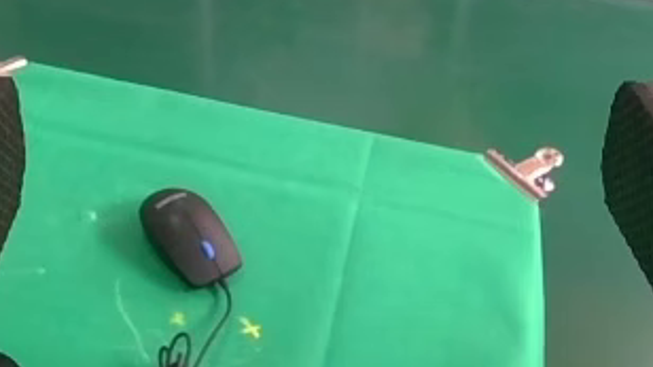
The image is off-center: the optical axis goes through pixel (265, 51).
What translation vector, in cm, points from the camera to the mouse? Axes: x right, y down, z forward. (-6.7, 15.1, 78.2)
